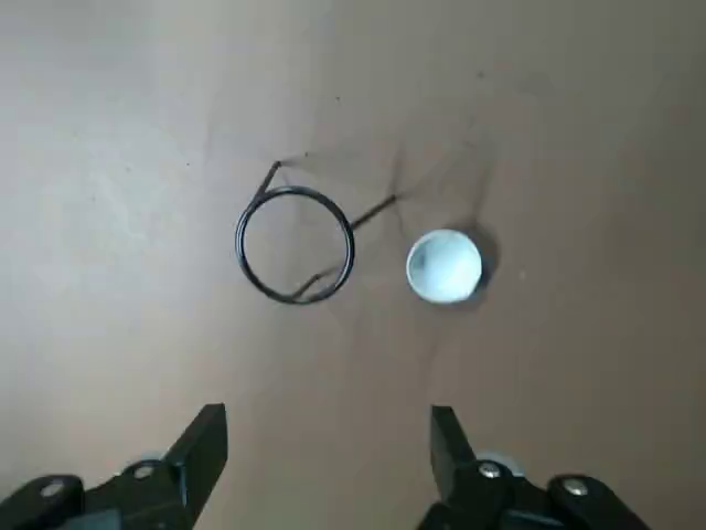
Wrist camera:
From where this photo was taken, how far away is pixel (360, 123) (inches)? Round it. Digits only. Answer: 15
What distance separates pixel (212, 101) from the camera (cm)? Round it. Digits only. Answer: 38
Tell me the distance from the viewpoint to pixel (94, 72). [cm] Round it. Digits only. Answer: 38
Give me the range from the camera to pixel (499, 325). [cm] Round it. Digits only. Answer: 41
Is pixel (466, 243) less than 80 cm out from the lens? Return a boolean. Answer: True
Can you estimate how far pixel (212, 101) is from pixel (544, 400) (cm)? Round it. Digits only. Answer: 43
